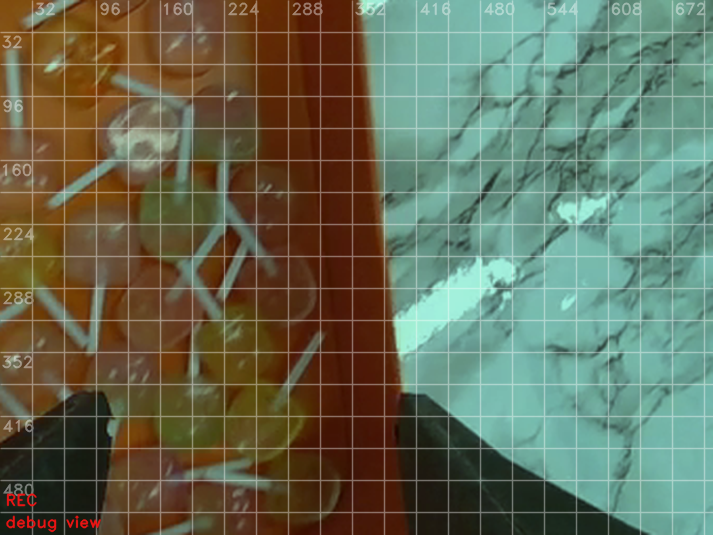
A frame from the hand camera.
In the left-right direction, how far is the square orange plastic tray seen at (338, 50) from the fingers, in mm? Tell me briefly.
From here, 21 millimeters right.
